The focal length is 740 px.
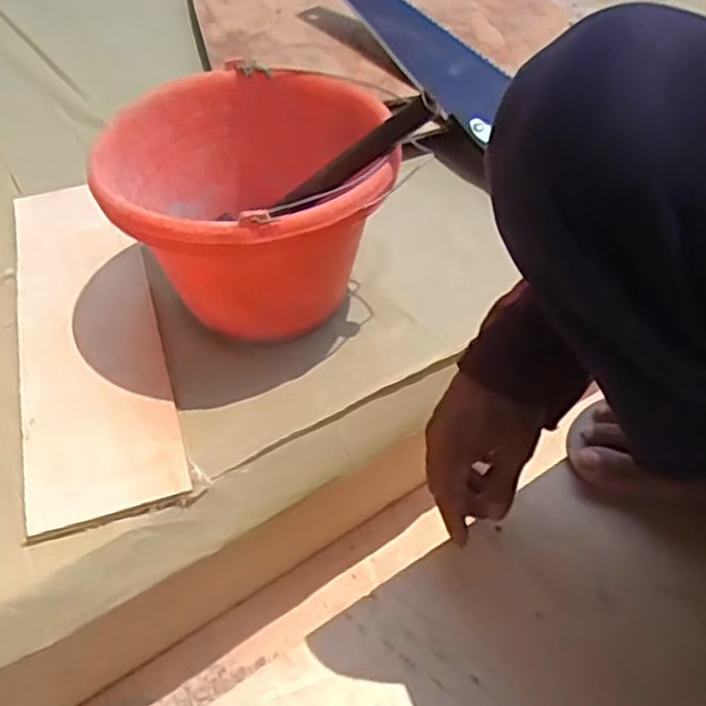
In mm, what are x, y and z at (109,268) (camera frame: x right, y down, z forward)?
(-241, -85, 742)

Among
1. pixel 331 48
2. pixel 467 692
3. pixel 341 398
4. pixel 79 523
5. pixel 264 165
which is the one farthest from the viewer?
pixel 331 48

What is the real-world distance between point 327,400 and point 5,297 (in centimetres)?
35.4

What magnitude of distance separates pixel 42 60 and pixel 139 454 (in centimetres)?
74.5

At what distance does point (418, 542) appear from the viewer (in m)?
0.817

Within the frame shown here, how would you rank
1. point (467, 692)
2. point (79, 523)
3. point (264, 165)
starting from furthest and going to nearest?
1. point (264, 165)
2. point (79, 523)
3. point (467, 692)

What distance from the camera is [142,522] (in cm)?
57.4

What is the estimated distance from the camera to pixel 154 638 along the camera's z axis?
2.457 ft

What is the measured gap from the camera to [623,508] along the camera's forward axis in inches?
22.64

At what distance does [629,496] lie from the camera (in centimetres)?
57.8

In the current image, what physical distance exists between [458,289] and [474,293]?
0.015m

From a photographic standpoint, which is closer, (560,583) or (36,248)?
(560,583)

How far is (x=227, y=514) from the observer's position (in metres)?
0.598

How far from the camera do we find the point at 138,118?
2.085 feet

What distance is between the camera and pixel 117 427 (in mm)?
618

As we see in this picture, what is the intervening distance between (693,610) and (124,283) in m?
0.557

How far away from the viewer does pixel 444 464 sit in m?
0.528

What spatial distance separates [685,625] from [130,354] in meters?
0.491

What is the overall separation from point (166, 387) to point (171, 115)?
24.0cm

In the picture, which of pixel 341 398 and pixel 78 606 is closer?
pixel 78 606

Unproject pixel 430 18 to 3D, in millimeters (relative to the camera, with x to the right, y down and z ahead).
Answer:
(109, -470, 1008)

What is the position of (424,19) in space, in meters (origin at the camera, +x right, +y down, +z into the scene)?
(0.098, -0.460, 0.991)

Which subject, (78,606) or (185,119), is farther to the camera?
(185,119)
